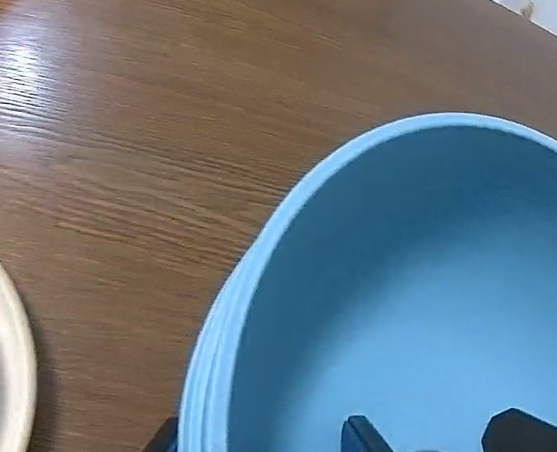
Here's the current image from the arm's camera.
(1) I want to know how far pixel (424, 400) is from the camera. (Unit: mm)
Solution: The camera is 162 mm from pixel (424, 400).
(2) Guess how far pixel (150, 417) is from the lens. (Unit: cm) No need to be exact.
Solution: The depth is 28 cm.
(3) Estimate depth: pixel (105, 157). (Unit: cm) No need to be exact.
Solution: 36 cm.
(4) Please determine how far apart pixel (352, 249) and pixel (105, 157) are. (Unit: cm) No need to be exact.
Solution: Around 25 cm, point to point.
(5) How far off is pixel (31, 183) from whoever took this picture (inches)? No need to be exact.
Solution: Approximately 13 in.
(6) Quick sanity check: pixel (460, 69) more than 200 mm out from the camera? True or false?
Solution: true
